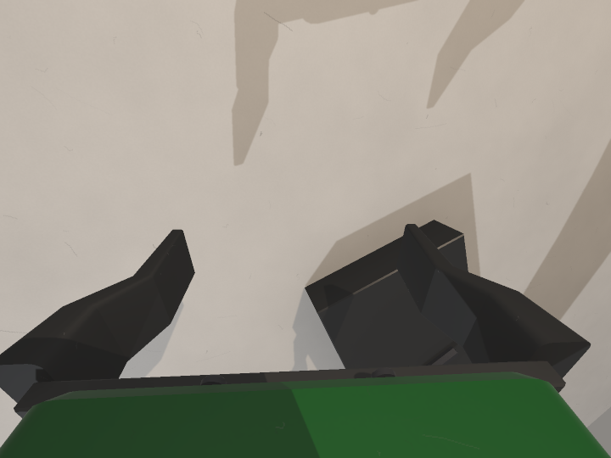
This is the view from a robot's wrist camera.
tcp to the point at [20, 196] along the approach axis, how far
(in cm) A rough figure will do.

Something like 2 cm.

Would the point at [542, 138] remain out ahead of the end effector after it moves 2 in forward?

yes

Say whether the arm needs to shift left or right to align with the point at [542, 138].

Right, as far as I can tell.

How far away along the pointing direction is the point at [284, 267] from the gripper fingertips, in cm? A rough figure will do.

About 4 cm, forward only.

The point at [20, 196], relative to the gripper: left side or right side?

It's left for the point at [20, 196].

